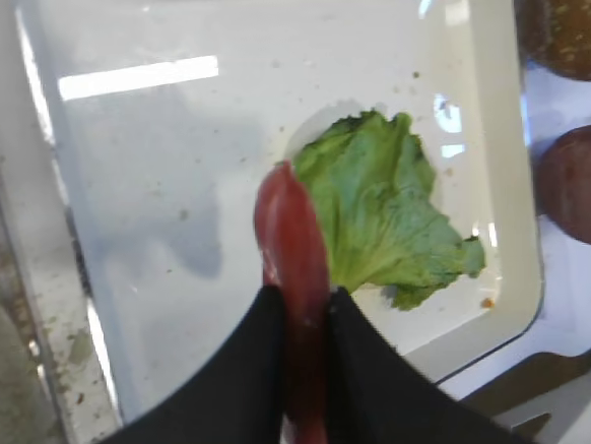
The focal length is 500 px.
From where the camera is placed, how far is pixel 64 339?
20.7cm

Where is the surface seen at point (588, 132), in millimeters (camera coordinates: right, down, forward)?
(176, -54, 299)

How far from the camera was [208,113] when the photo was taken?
226mm

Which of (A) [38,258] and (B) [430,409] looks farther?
(A) [38,258]

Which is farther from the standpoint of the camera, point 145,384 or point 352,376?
point 145,384

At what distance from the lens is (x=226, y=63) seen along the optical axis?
0.229 meters

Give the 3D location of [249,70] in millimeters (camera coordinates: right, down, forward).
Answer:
(-22, -72, 234)

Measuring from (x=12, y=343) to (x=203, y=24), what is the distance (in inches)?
5.89

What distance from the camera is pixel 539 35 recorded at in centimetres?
29.2

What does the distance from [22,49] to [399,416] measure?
0.638 feet

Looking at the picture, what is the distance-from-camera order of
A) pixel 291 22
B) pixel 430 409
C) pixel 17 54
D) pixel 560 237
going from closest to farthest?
pixel 430 409
pixel 17 54
pixel 291 22
pixel 560 237

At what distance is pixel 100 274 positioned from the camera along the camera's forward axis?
21.0 cm

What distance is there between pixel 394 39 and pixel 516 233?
143 millimetres

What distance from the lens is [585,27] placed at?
269 millimetres

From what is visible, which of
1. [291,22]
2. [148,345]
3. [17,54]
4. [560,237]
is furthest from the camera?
[560,237]

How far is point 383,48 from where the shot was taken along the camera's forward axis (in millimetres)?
268

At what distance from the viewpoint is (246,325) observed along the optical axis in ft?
0.318

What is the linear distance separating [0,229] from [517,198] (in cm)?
27.4

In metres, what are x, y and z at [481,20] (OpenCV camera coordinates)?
(0.110, -0.119, 0.291)

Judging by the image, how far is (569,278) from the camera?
1.208 feet

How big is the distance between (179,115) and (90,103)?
0.036m

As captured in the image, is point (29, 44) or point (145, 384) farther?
point (145, 384)

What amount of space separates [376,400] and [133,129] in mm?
175
